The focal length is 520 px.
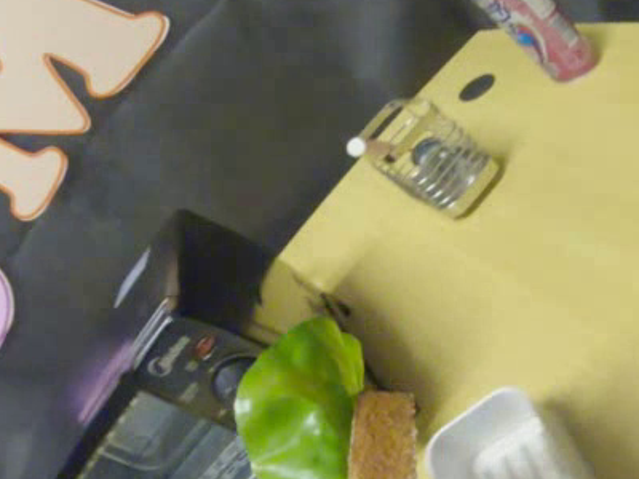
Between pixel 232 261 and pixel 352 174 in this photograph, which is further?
pixel 352 174

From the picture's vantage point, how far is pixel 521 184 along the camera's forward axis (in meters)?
0.423

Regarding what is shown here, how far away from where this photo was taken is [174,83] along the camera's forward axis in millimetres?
684

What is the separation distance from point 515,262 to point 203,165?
1.634 feet

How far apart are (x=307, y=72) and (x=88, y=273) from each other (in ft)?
1.524

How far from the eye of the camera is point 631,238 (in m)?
0.294

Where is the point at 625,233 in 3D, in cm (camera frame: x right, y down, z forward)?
(19.7, -1.3, 30.1)

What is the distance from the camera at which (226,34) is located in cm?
67.5

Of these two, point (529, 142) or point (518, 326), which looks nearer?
point (518, 326)

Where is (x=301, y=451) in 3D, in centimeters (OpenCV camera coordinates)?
(-0.5, 5.9, 11.8)

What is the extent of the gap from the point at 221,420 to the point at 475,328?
19.2 cm

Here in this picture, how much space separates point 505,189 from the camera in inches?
17.16

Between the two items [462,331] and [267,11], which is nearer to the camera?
[462,331]

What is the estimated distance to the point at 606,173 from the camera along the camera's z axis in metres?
0.350

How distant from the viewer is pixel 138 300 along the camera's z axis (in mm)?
334

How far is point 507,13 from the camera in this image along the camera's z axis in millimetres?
407

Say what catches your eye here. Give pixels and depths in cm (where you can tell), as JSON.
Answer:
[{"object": "plastic bottle", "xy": [521, 10], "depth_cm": 39.8}, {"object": "green lettuce leaf", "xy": [293, 447], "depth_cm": 12.0}, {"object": "black toaster oven", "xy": [163, 419]}, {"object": "glass jar", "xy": [433, 160]}]

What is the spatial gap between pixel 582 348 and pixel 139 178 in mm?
628
